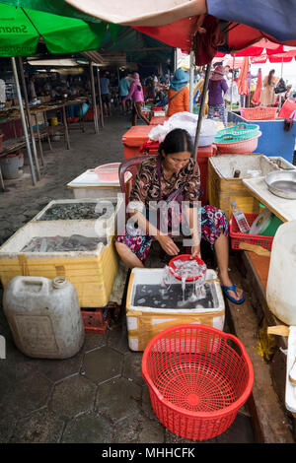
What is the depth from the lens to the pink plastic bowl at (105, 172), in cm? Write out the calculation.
Edge pixels: (94, 170), (118, 170)
Actual size across the line of sight ≈ 30.7 cm
Size in the image = 118 - 94 = 24 px
Focal length ≈ 300 px
Distance = focal length · actual size / size in the image = 300 · 30.7 / 24 = 383.8 cm
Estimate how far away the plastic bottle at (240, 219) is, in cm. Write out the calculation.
Edge pixels: (233, 201), (246, 233)
Actual size across the line of sight ≈ 35.7 cm
Size in the image = √((246 - 233)² + (233 - 201)²) = 35 px
Distance = focal length · actual size / size in the image = 300 · 35.7 / 35 = 306.0 cm
